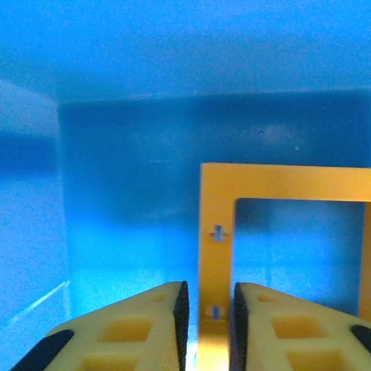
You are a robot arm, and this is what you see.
Operator: What two moves in the plane normal to the approach direction would put the TCP in line with the blue bin at (110, 193)? Measure in mm. Format: JSON Count left and up as positive.
Robot: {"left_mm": 40, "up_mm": 16}
Operator: What forward advance puts the fingertips level with the blue bin at (110, 193)? Measure in mm. Format: JSON
Robot: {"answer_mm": 38}
